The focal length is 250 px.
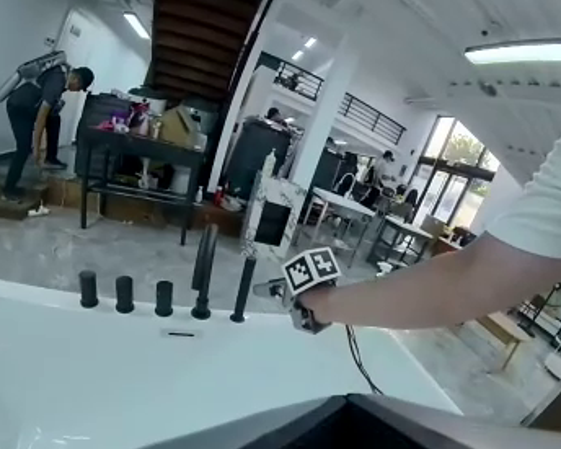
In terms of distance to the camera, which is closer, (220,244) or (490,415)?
(490,415)

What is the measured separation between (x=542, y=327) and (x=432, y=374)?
4201 mm

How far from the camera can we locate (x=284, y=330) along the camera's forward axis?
0.708m

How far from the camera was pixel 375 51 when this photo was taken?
3.006 meters

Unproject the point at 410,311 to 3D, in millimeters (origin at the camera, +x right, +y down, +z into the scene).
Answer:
(187, 123, 311)

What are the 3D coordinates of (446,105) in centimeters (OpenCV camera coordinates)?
(240.1, -196.9, 319.6)

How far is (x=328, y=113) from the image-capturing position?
2.681 metres

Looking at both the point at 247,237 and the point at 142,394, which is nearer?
the point at 142,394

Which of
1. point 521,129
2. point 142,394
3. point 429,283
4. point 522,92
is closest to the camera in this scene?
point 429,283

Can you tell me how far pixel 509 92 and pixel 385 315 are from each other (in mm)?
3392

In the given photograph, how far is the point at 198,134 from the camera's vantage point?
9.946 feet

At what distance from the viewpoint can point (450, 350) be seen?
181.8cm

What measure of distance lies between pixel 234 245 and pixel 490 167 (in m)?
4.833

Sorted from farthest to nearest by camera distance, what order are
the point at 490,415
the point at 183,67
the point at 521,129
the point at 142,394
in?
1. the point at 183,67
2. the point at 521,129
3. the point at 490,415
4. the point at 142,394

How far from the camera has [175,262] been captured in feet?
6.713

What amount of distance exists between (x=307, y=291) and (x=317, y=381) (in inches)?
11.23

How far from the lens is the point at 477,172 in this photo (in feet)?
12.996

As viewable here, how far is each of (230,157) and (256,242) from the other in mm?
1246

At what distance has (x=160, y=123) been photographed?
2398 millimetres

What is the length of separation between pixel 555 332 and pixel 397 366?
533.7 cm

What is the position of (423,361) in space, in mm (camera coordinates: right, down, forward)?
(1153, 1115, 1594)

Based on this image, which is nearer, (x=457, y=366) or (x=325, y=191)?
(x=457, y=366)

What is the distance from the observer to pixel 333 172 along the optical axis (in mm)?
3342
